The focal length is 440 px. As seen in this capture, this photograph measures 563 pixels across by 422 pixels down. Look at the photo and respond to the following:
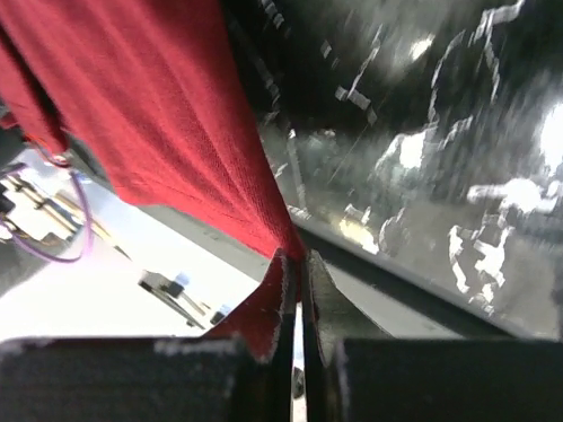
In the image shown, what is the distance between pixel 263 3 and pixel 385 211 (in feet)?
0.28

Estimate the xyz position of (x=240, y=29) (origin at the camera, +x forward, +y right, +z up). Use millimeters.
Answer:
(127, -12, 52)

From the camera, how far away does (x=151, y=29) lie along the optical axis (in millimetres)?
136

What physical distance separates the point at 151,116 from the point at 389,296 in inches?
5.61

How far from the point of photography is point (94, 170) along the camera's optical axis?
40.7 cm

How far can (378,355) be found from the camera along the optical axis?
0.109ft

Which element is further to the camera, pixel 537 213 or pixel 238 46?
pixel 238 46

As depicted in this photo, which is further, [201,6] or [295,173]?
[295,173]

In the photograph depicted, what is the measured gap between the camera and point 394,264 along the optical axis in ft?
0.65

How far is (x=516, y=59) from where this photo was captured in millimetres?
82

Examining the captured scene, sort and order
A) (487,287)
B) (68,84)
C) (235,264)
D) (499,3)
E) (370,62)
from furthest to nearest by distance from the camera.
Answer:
1. (235,264)
2. (68,84)
3. (487,287)
4. (370,62)
5. (499,3)

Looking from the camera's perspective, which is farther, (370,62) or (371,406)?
(370,62)

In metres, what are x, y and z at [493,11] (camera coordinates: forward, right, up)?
(0.078, 0.039, 0.037)

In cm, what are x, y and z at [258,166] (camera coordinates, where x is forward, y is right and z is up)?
(14.1, -0.7, 1.4)

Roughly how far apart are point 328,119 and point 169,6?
0.184 ft

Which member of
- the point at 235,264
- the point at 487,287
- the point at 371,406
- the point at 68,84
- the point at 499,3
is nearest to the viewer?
the point at 371,406

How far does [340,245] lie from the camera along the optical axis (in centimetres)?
21.6

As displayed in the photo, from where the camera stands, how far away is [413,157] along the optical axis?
126 mm

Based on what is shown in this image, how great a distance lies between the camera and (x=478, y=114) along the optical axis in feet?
0.32

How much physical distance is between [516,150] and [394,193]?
50 mm

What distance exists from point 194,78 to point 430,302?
14.8 centimetres

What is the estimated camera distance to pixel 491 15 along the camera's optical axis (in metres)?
0.08

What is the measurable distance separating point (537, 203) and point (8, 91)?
0.29 metres
